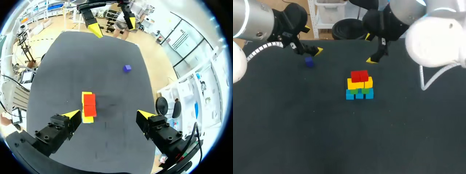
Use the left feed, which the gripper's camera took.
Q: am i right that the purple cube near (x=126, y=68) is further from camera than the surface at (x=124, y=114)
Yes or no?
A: Yes.
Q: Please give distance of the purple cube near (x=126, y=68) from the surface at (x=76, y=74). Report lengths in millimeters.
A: Somewhere around 254 millimeters.
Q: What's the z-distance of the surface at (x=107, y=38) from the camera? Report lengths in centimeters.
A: 51.0 centimeters, roughly.
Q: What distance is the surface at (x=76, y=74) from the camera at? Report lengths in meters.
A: I'd estimate 0.328 meters.
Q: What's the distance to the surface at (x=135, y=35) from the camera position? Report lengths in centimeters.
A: The depth is 235.4 centimeters.
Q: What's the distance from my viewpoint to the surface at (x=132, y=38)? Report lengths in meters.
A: Looks like 2.138 meters.
